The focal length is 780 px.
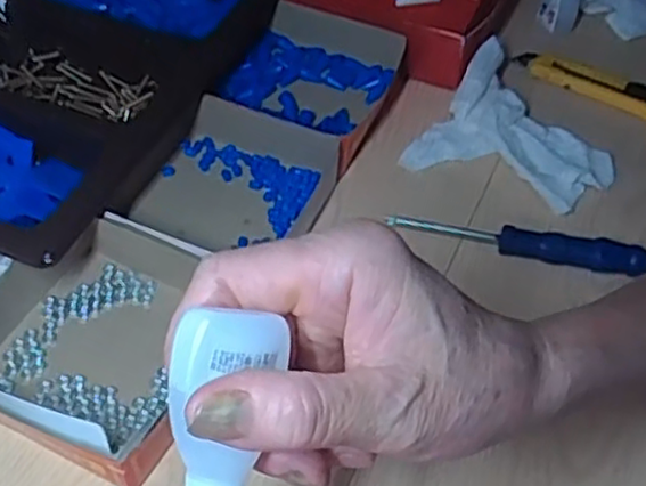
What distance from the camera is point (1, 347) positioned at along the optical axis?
0.42 m

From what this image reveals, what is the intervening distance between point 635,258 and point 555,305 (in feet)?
0.18

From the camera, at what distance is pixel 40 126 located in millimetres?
490

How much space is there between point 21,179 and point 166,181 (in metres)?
0.09

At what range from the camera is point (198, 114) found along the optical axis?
0.52 meters

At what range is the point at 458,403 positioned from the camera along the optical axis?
236 mm

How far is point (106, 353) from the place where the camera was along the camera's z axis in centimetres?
42.4

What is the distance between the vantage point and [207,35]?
0.55 meters

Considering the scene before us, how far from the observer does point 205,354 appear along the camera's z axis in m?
0.22

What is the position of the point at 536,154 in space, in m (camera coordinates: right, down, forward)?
(0.143, -0.059, 0.526)

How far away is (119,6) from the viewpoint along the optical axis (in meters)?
0.59

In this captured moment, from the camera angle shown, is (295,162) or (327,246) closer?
(327,246)

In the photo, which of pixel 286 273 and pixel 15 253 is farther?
pixel 15 253

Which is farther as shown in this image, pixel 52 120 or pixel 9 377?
pixel 52 120

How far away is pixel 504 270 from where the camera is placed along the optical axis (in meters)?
0.48

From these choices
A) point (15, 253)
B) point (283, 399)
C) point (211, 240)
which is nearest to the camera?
point (283, 399)

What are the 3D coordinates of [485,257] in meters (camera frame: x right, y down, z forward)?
(0.101, 0.009, 0.481)

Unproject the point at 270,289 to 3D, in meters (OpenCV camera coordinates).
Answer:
(-0.016, 0.014, 0.236)

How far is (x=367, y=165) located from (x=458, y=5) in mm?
204

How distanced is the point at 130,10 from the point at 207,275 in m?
0.41

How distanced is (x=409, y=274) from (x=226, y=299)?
57mm

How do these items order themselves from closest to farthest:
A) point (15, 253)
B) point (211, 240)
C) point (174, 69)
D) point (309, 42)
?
point (15, 253), point (211, 240), point (174, 69), point (309, 42)

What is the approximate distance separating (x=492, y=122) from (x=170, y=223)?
0.22m
